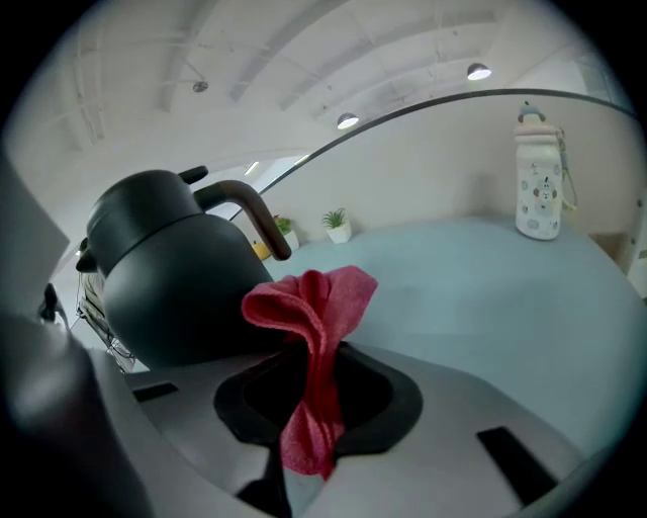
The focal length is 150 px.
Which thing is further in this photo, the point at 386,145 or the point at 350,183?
the point at 350,183

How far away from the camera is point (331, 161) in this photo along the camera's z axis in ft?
1.112

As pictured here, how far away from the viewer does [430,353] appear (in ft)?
0.351

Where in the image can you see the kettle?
[167,278]

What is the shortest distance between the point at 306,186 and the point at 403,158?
267mm

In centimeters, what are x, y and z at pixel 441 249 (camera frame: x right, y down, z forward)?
(19.2, -2.5, 21.2)

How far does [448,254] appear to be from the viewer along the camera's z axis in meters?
0.194

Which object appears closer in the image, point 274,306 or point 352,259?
point 274,306

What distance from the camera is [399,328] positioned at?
0.143m

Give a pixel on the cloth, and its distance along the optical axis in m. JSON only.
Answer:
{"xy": [314, 345], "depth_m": 0.090}

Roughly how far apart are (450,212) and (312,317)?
0.372m

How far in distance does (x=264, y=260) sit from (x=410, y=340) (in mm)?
592

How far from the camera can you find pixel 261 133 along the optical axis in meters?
2.615

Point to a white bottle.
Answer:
(538, 183)

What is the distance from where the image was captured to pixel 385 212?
35.5cm

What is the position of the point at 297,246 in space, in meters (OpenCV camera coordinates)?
(-0.092, -0.063, 0.523)

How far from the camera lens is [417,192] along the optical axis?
0.290m

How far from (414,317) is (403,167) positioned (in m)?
0.304

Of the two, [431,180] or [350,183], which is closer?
[431,180]

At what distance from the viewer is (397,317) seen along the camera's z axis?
0.510 ft
